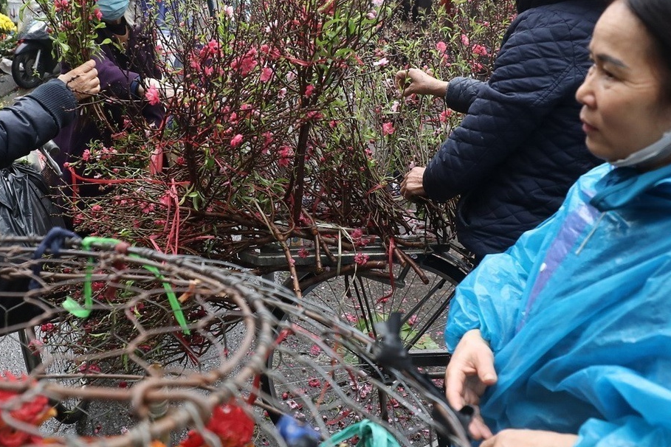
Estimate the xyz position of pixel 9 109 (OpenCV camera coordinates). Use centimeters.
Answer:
(-89, -31, 167)

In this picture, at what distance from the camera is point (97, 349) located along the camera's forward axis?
6.44 feet

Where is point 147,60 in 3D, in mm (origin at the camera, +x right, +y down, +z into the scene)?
(-739, -641, 2446)

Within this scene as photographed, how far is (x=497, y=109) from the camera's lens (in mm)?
1836

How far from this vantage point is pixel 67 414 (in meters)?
2.40

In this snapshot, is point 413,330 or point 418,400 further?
point 413,330

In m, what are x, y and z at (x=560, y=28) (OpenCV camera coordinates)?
(0.58, -0.52, 1.81)

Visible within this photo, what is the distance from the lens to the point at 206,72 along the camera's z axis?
74.6 inches

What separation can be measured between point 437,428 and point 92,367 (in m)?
1.35

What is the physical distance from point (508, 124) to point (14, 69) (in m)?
2.74

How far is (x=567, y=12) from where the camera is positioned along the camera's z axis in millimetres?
1829

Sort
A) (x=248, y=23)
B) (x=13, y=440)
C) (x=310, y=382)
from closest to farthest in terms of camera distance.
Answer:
(x=13, y=440)
(x=248, y=23)
(x=310, y=382)

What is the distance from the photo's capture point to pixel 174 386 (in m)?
0.78

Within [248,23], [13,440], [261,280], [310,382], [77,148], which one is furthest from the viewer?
[310,382]

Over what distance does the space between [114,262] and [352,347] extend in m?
0.49

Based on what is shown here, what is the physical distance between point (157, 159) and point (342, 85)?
65cm

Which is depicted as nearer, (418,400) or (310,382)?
(418,400)

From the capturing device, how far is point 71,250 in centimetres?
120

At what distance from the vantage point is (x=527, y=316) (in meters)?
1.34

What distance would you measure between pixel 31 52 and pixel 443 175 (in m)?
2.05

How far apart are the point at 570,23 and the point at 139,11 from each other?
5.48 ft

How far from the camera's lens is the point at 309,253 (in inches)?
79.6

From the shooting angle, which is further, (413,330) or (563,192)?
(413,330)
